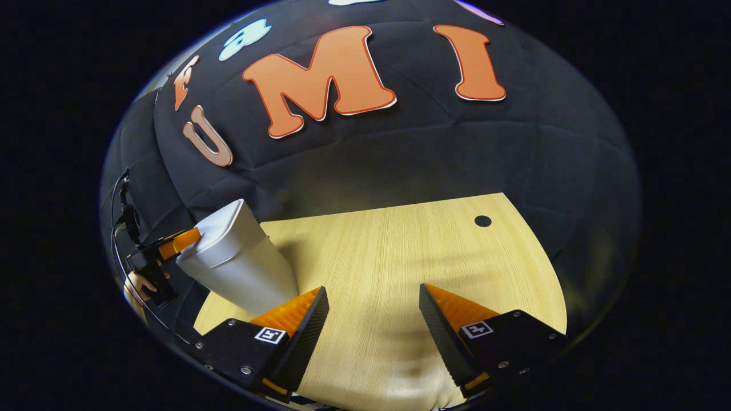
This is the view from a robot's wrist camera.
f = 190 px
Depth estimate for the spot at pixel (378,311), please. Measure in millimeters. 352 mm
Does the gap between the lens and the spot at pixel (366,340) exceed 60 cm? no
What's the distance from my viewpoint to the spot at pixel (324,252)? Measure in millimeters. 557 mm
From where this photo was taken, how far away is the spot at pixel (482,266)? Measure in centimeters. 35.5 cm
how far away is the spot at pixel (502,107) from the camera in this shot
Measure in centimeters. 29.3 cm
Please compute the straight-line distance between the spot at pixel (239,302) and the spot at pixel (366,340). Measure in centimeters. 33.6 cm
